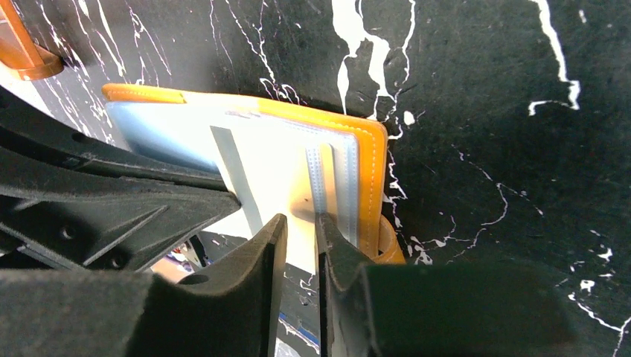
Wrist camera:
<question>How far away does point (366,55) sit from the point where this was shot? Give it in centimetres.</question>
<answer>About 10.3cm.</answer>
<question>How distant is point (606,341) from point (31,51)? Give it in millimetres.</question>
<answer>About 434mm.</answer>
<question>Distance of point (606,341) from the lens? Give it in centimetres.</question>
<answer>Depth: 10.1cm.</answer>
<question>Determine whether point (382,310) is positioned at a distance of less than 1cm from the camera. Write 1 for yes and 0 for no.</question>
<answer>0</answer>
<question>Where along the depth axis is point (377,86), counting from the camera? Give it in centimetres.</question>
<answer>10.7cm, roughly.</answer>
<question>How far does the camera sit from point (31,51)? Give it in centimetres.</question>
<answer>29.2cm.</answer>
